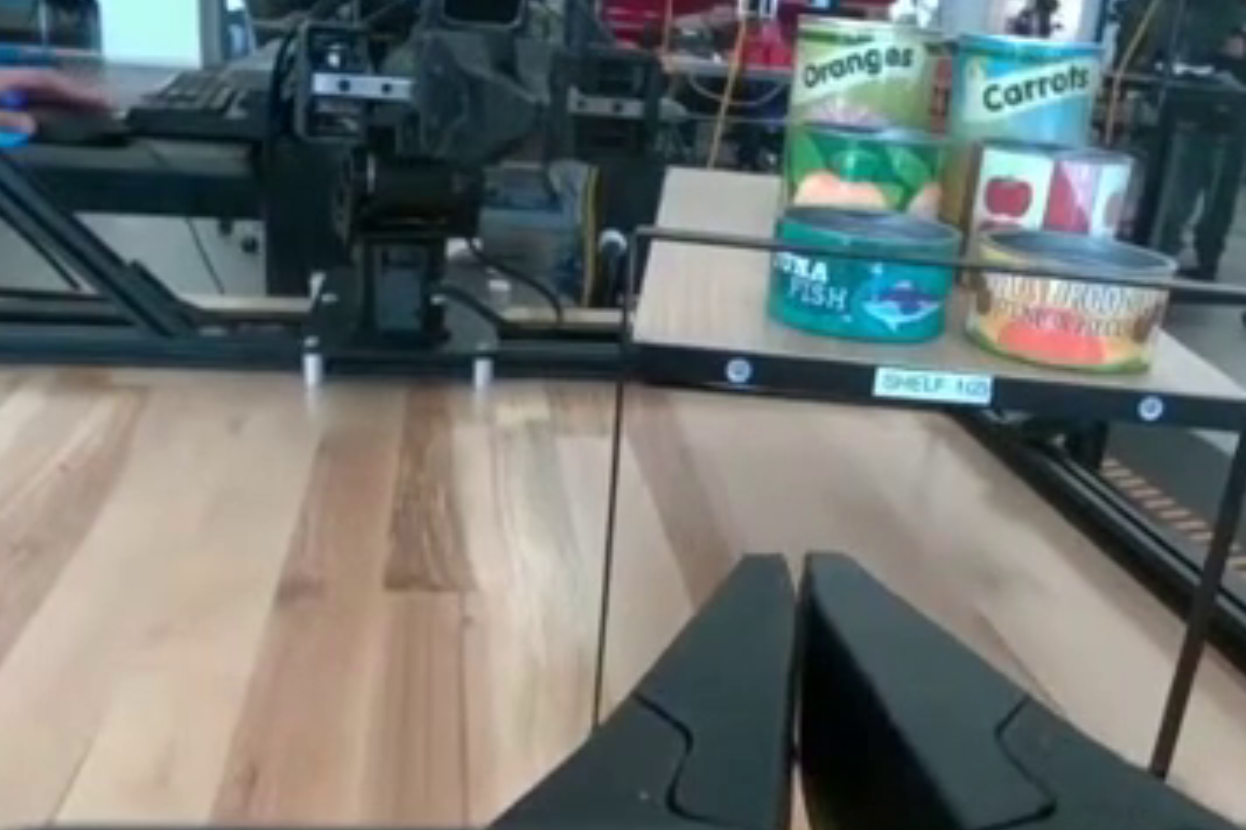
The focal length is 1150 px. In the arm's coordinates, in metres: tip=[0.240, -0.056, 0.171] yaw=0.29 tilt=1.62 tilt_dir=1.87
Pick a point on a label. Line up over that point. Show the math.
Label: at (918, 386)
Going straight down, the gripper lands: below the picture
Gap right in the picture ≈ 0.062 m
Gap up in the picture ≈ 0.237 m
Picture right, in the arm's axes = (cos(yaw), sin(yaw)) = (cos(0.29), sin(0.29)) = (0.958, 0.286)
Picture up, in the arm's axes = (-sin(yaw), cos(yaw)) = (-0.286, 0.958)
Move = gap right · picture right + gap up · picture up = 0.062 · (0.958, 0.286) + 0.237 · (-0.286, 0.958) = (-0.008, 0.245) m
Target = tip + move = (0.240, -0.056) + (-0.008, 0.245) = (0.232, 0.189) m
Length of the move = √((-0.008)² + 0.245²) = 0.245 m
Already lined up (within 0.02 m)? 0.245 ≥ 0.02, so no
